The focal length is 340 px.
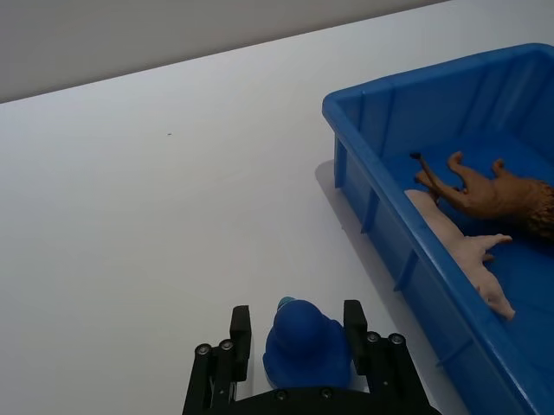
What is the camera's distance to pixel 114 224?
10.16 inches

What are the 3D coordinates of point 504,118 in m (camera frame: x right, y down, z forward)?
(0.187, -0.070, 0.280)

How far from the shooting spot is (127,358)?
0.648 feet

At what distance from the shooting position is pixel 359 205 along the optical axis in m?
0.234

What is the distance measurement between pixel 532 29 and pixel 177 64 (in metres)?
0.420

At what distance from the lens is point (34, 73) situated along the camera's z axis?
382 millimetres

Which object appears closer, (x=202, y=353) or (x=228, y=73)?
(x=202, y=353)

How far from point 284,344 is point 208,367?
0.117 feet

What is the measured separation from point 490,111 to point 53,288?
0.352 meters

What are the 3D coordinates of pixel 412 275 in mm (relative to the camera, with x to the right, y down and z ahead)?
(72, 39, 182)

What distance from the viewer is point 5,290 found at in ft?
0.748

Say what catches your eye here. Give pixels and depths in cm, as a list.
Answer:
- small blue ball [299, 347]: 15.5 cm

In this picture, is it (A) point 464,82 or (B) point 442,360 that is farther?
(A) point 464,82

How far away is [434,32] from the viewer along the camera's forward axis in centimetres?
41.0

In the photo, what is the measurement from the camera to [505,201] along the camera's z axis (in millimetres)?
198

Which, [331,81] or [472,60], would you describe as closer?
[472,60]

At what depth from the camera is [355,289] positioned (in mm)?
215

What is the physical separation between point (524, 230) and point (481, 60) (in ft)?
0.392
